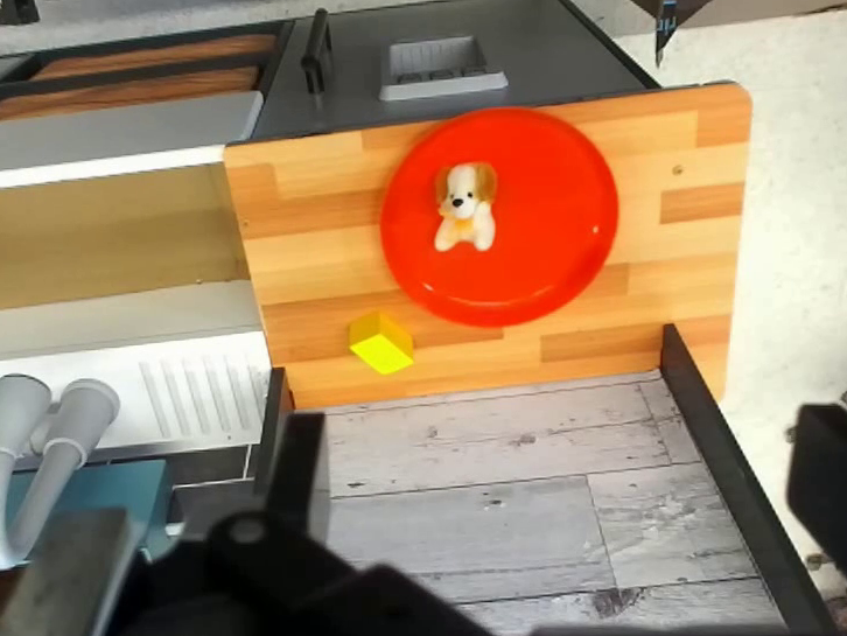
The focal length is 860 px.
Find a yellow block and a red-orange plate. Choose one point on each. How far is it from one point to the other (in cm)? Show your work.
Yellow block: at (378, 340), depth ≈ 70.2 cm
Red-orange plate: at (497, 287), depth ≈ 68.3 cm
Difference across the image ≈ 10.5 cm
Depth difference = 70.2 - 68.3 = 1.9 cm
Total distance = sqrt(difference across the image^2 + depth difference^2) = sqrt(10.5^2 + 1.9^2) = 10.7 cm
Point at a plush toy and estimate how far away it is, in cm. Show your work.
Position in the image: (467, 188)
Opposite edges: (464, 240), (466, 163)
Apparent size = sqrt((466 - 464)^2 + (240 - 163)^2) = 77 px
Physical size ≈ 5.5 cm
Distance = focal length * physical size / apparent size = 860 * 5.5 / 77 = 61.4 cm
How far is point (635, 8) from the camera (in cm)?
111.1
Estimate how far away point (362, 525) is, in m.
0.652
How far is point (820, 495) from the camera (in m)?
0.152
